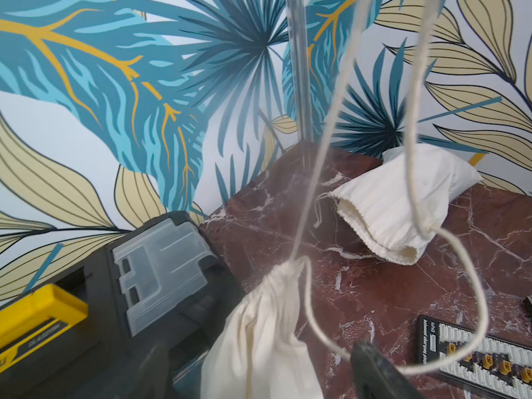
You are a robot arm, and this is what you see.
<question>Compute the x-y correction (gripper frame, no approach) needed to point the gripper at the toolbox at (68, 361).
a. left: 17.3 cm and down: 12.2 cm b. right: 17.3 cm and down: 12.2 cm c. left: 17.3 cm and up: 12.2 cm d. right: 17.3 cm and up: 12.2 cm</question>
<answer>a.</answer>
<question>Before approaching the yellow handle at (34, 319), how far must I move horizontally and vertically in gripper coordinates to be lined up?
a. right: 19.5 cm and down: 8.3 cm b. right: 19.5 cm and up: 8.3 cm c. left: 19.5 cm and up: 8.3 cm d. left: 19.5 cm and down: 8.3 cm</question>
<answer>d.</answer>
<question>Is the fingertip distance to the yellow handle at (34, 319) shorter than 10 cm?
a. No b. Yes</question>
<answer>a.</answer>
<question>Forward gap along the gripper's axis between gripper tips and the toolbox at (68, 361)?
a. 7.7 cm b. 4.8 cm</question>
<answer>a.</answer>
